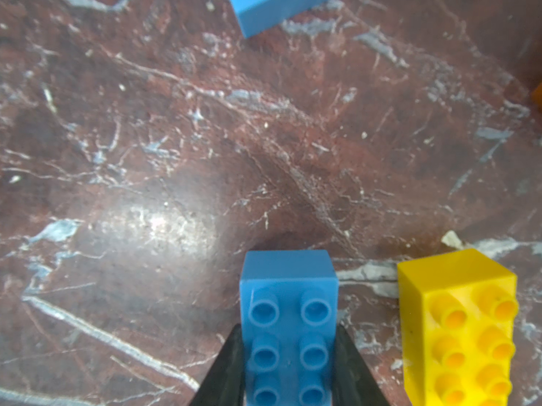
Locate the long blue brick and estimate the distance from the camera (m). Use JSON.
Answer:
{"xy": [289, 323], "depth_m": 0.081}

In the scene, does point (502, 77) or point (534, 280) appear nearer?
point (502, 77)

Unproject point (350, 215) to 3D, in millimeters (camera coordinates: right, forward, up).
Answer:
(30, 92, -4)

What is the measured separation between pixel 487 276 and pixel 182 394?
134 millimetres

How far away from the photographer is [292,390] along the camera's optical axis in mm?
86

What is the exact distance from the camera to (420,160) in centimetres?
8.6

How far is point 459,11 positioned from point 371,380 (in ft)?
0.35

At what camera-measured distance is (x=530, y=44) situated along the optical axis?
0.244 ft

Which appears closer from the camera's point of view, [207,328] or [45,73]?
[45,73]

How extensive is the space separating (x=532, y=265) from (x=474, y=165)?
5.2cm

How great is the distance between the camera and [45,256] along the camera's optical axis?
10.0 cm

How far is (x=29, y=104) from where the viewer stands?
85mm

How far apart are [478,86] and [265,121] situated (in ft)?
0.24

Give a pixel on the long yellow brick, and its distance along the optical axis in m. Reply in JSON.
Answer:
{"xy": [462, 333], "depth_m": 0.082}

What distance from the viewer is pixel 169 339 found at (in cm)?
10.9

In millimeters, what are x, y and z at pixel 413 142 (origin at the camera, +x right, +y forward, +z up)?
(51, 84, 20)

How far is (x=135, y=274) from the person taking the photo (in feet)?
0.33

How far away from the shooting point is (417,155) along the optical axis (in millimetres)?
85

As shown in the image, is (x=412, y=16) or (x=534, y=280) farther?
(x=534, y=280)
